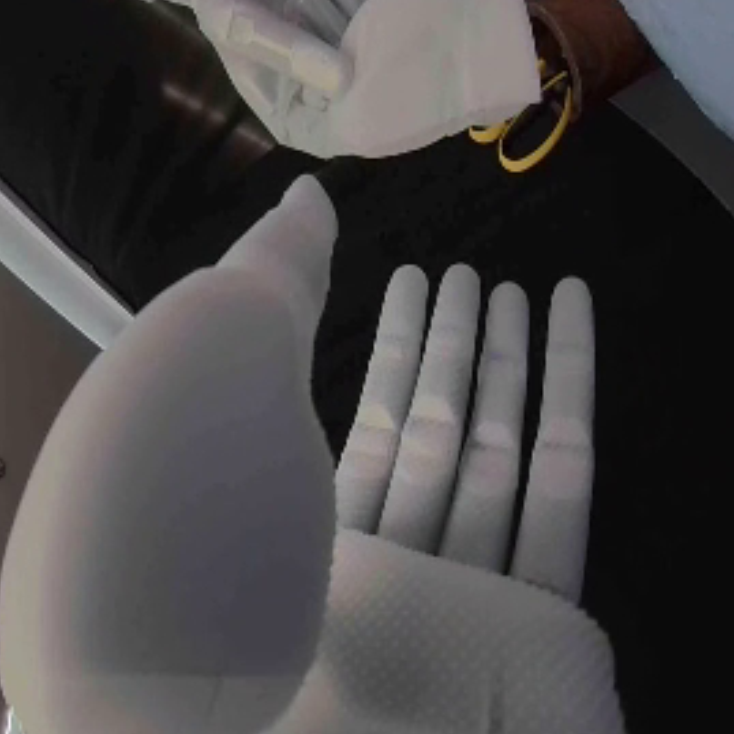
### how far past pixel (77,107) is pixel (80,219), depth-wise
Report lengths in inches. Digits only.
10.9

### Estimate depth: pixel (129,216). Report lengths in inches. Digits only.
45.3

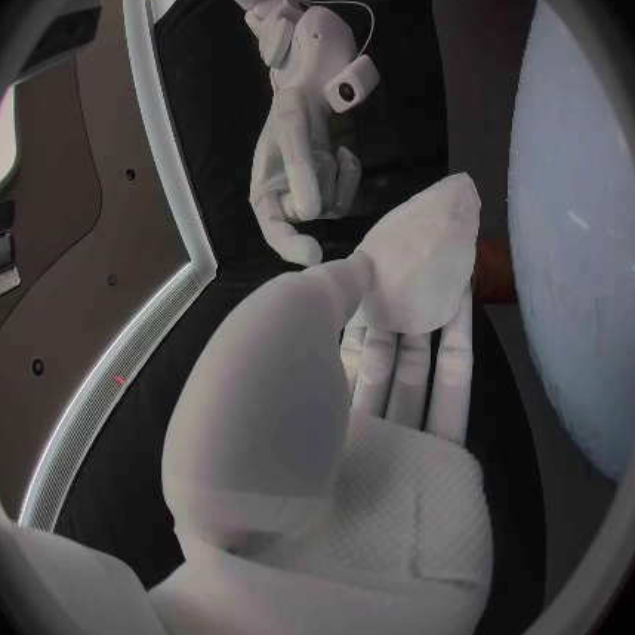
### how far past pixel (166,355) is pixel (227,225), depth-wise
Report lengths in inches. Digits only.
13.2

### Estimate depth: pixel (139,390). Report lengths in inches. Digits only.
34.3

